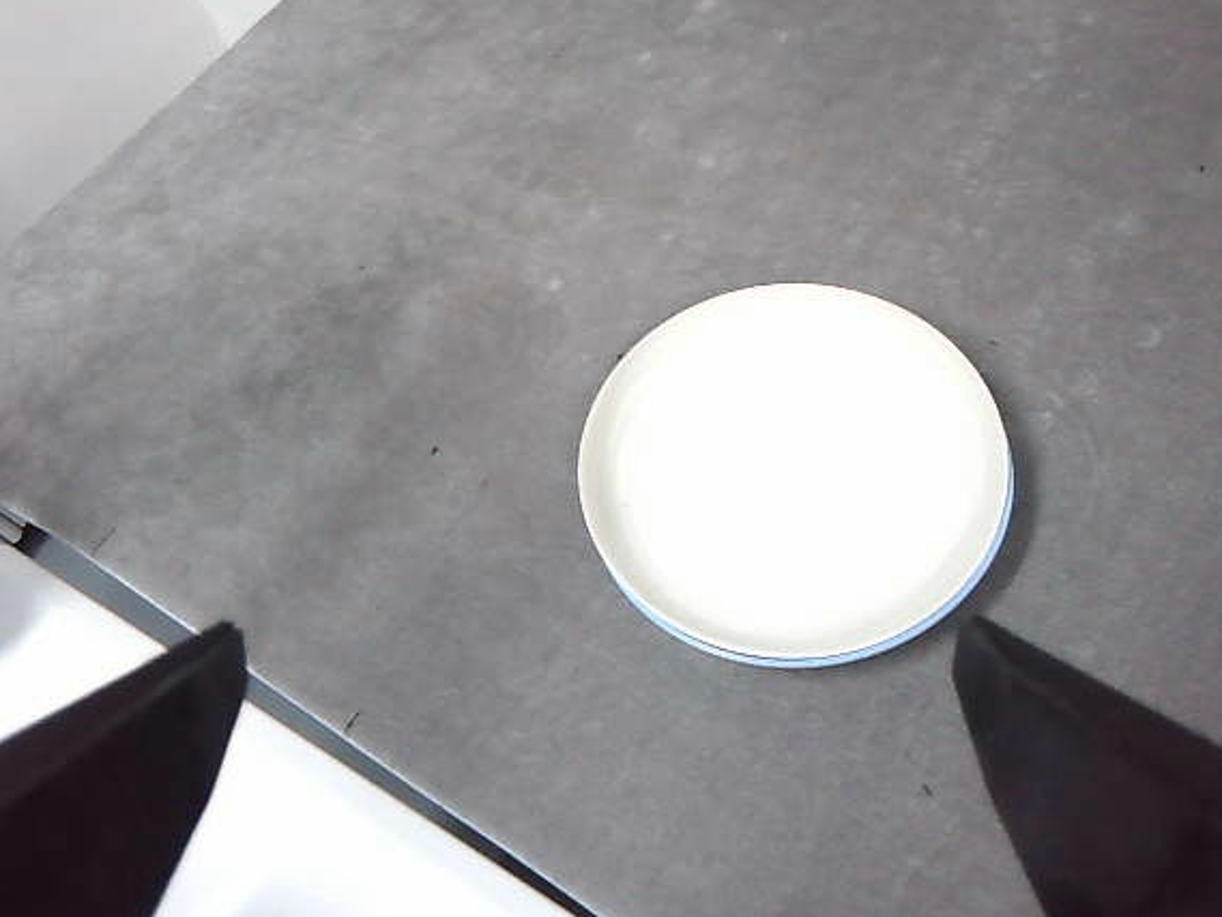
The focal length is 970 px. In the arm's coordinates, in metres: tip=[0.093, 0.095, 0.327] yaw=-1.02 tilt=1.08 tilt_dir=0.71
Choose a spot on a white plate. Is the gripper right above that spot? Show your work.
White plate: at (793, 462)
Spot straight below the gripper: below the picture
Error right in the picture ≈ 0.013 m
Error up in the picture ≈ 0.239 m
Picture right, in the arm's axes = (cos(yaw), sin(yaw)) = (cos(-1.02), sin(-1.02)) = (0.523, -0.852)
Picture up, in the arm's axes = (-sin(yaw), cos(yaw)) = (0.852, 0.523)
Move = error right · picture right + error up · picture up = 0.013 · (0.523, -0.852) + 0.239 · (0.852, 0.523) = (0.210, 0.114) m
Goal = tip + move = (0.093, 0.095) + (0.210, 0.114) = (0.303, 0.209) m
Distance to move = √(0.210² + 0.114²) = 0.239 m
Lined up (within 0.02 m)? 0.239 ≥ 0.02, so no
